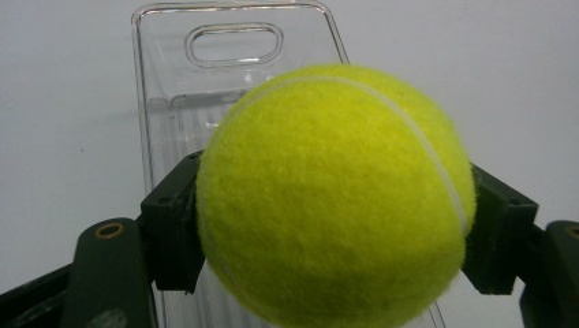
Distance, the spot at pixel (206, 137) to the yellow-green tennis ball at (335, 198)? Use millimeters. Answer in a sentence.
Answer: Going straight from the spot at pixel (206, 137) to the yellow-green tennis ball at (335, 198) covers 165 mm.
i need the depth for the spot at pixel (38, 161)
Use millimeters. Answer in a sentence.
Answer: In this image, the depth of the spot at pixel (38, 161) is roughly 185 mm.
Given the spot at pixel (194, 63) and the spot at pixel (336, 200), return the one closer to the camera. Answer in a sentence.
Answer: Between the spot at pixel (336, 200) and the spot at pixel (194, 63), the nearer to the camera turns out to be the spot at pixel (336, 200).
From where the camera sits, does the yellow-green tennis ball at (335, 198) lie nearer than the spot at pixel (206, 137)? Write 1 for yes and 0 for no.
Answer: 1
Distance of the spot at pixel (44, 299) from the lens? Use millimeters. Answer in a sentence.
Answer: From the viewpoint of this photo, the spot at pixel (44, 299) is 61 mm away.
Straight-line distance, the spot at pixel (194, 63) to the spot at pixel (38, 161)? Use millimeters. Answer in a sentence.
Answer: Measured point to point, the spot at pixel (194, 63) and the spot at pixel (38, 161) are 116 mm apart.
